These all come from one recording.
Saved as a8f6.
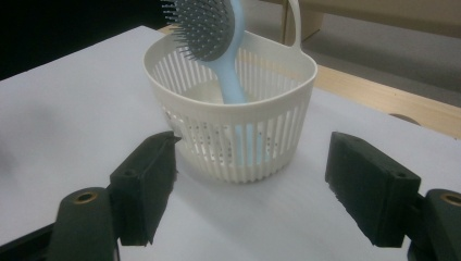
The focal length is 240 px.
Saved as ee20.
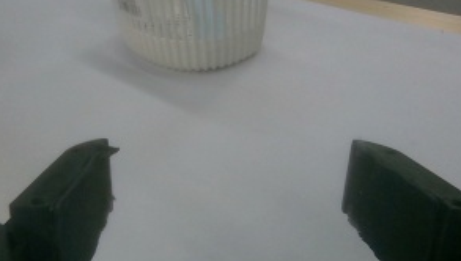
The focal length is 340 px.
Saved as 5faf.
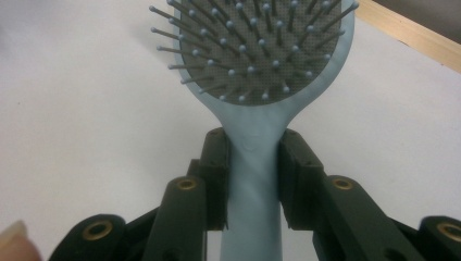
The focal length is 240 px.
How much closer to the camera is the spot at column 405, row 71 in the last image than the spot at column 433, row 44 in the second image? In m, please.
0.073 metres

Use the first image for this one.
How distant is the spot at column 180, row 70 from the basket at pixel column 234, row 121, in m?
about 0.137 metres

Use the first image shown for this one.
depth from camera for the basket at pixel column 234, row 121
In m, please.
about 0.172 metres

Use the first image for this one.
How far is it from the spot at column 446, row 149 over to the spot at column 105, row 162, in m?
about 0.369 metres

